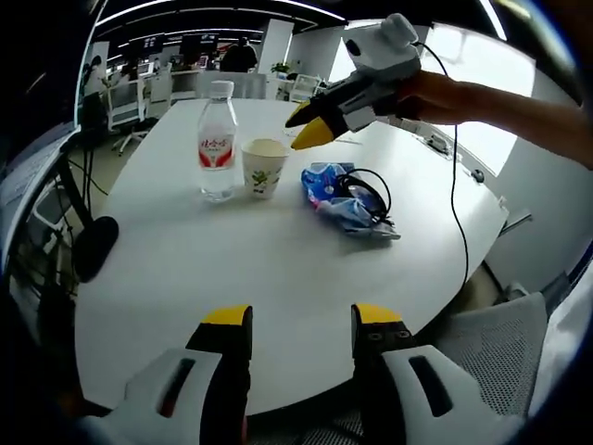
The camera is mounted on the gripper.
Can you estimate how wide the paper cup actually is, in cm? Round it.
The estimated width of the paper cup is 6 cm.
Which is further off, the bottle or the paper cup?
Between the paper cup and the bottle, the one that lies farther from the camera is the paper cup.
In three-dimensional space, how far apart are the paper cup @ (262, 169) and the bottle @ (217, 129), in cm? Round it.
The paper cup @ (262, 169) and the bottle @ (217, 129) are 9 cm apart.
